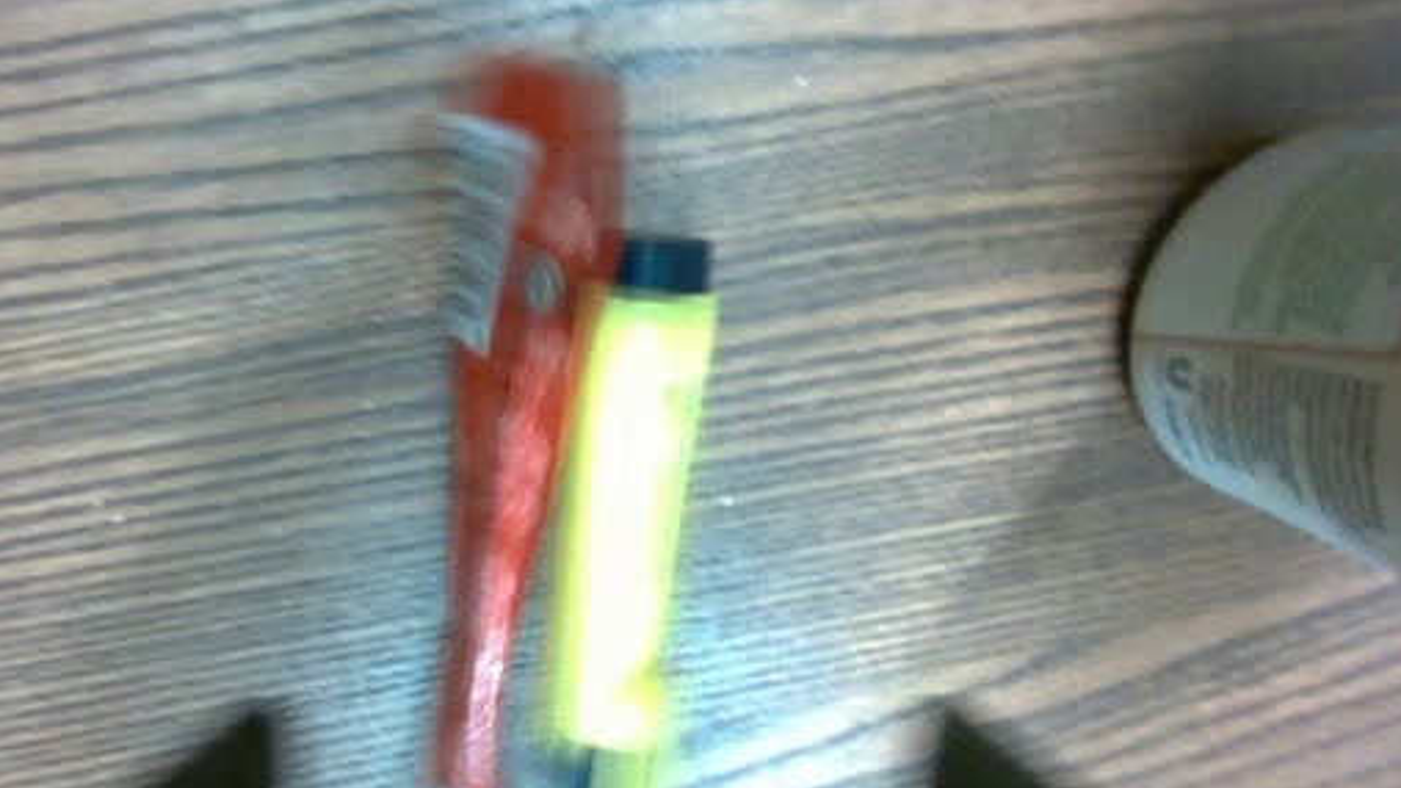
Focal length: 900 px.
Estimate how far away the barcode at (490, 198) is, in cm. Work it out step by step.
Physical size ≈ 3.3 cm
Opposite edges: (488, 119), (494, 326)
Size in the image = √((494 - 488)² + (326 - 119)²) = 207 px
Distance from the camera = focal length · physical size / size in the image = 900 · 3.3 / 207 = 14.3 cm
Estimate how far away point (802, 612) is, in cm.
17.3
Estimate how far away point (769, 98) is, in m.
0.144
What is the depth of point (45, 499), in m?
0.151
